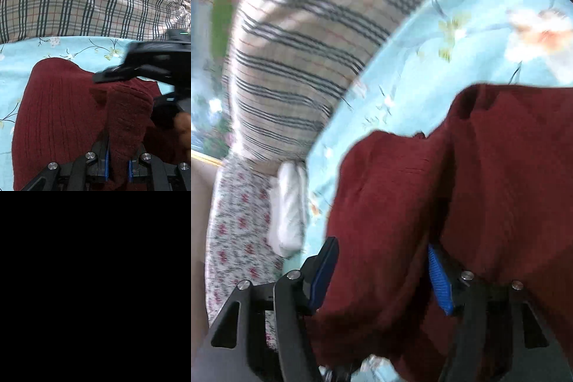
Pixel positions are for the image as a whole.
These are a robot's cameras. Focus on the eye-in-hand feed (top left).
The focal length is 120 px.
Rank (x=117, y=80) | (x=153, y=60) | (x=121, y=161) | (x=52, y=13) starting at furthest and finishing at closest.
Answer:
(x=52, y=13), (x=117, y=80), (x=153, y=60), (x=121, y=161)

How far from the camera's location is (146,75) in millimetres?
120

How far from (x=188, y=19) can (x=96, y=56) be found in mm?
632

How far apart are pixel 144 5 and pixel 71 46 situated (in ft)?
1.157

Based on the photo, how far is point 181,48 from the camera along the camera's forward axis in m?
0.082

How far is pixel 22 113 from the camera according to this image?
14.0 centimetres

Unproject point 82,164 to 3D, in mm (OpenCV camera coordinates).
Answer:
(-10, 43, 69)

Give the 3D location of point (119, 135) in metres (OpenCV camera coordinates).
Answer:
(0.016, 0.029, 0.084)

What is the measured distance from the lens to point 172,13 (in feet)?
1.443

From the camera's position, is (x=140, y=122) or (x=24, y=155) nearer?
(x=140, y=122)

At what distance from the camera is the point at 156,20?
1.455 feet

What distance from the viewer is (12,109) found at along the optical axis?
205mm

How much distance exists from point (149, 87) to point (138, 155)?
0.238 m

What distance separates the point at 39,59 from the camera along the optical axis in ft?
1.044

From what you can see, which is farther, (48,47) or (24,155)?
(48,47)

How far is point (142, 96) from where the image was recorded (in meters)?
0.081

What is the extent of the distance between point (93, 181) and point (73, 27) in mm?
432

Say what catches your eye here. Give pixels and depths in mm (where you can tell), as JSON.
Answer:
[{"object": "dark red knit sweater", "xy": [56, 106]}, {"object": "plaid beige quilt", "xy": [70, 1], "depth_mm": 314}]
